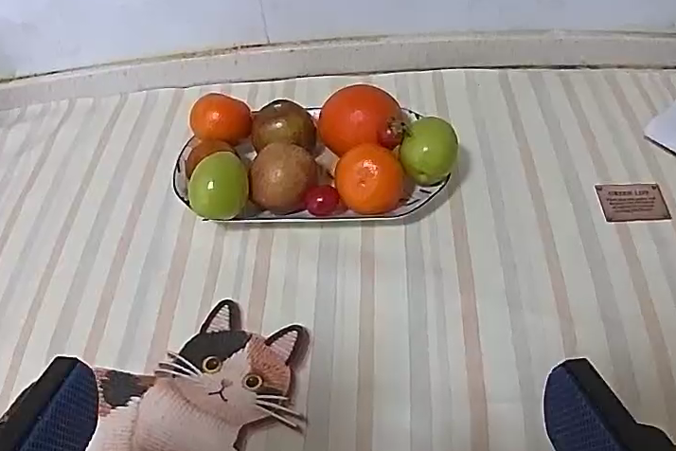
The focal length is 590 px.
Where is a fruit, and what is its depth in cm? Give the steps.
Position in the image: (367, 175)
Endpoints: (354, 148), (386, 212)
Size in pixels = sqrt((386 - 354)**2 + (212 - 148)**2) = 72 px
Physical size ~ 6.4 cm
Distance = focal length * physical size / size in pixels = 590 * 6.4 / 72 = 52.4 cm
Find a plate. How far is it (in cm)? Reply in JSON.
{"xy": [419, 196], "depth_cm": 54.8}
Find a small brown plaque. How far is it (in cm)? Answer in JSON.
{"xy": [625, 201], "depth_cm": 53.3}
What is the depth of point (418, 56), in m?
0.699
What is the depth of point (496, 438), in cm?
39.6
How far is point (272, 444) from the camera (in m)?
0.414
